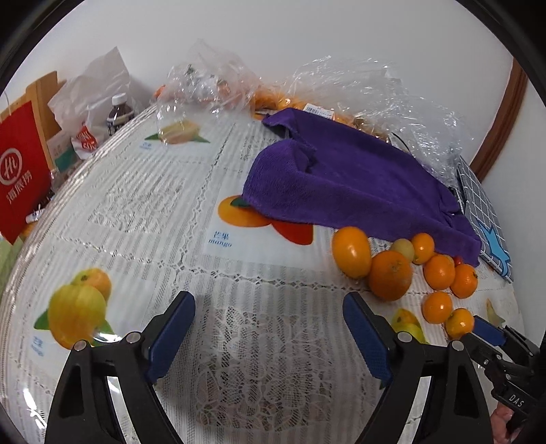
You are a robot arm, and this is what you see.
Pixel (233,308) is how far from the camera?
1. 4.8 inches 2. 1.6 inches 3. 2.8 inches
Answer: 1
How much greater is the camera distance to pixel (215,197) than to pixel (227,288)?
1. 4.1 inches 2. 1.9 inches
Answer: 2
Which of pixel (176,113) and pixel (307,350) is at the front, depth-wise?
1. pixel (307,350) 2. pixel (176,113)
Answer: 1
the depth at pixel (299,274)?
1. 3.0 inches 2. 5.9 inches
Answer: 2
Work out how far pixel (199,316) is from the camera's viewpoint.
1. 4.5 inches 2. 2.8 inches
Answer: 1
